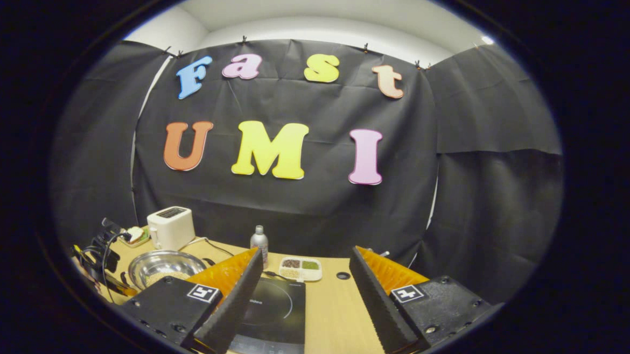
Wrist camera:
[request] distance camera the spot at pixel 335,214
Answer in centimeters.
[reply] roughly 82.4 cm
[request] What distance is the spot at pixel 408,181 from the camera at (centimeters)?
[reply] roughly 82.2 cm
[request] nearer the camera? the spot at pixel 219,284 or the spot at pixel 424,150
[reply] the spot at pixel 219,284
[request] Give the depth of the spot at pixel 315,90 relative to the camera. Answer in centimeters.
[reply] roughly 84.3 cm
